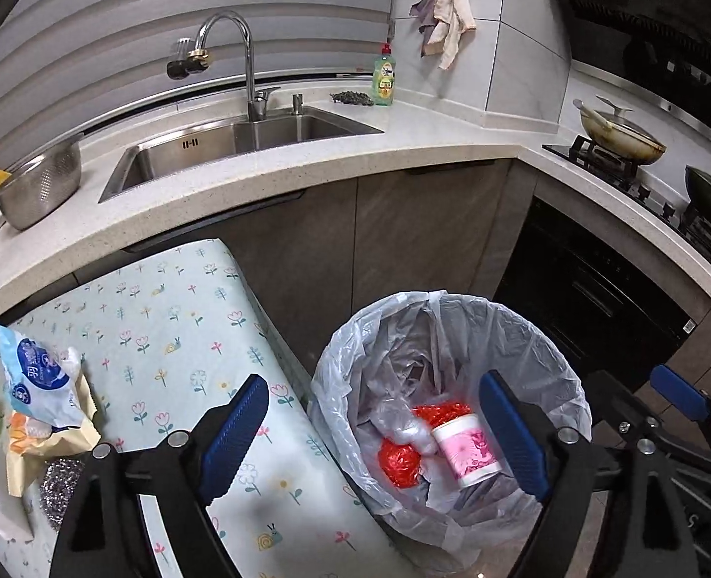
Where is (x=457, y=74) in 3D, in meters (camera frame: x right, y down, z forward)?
(0.307, -0.666, 0.736)

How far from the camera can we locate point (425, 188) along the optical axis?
24.26 inches

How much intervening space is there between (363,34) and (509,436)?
4.026ft

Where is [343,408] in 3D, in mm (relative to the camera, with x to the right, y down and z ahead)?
(-10, 87, 212)

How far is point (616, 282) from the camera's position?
0.567m

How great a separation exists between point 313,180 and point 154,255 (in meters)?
0.265

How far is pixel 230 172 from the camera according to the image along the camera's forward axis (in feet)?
1.327

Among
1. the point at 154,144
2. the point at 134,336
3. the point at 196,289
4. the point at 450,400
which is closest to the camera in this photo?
the point at 134,336

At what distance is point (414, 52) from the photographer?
826 mm

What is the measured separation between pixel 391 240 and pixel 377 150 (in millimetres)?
226

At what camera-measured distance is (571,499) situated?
0.043m

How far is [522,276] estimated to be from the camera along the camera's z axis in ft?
2.807

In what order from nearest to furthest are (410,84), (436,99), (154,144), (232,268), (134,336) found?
(134,336), (232,268), (154,144), (436,99), (410,84)

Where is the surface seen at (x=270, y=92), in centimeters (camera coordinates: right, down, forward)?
(-24.8, -55.5, 71.0)

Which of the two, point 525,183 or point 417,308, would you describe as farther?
point 525,183

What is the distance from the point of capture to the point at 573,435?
63 mm

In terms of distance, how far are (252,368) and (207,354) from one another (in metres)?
0.049

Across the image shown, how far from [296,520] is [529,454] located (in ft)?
0.545

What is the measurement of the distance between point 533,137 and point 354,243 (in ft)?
2.510

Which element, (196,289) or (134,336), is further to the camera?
(196,289)

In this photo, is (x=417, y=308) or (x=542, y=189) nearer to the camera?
(x=417, y=308)

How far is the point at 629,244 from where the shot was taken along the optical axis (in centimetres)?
50.0

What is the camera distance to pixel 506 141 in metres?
0.667
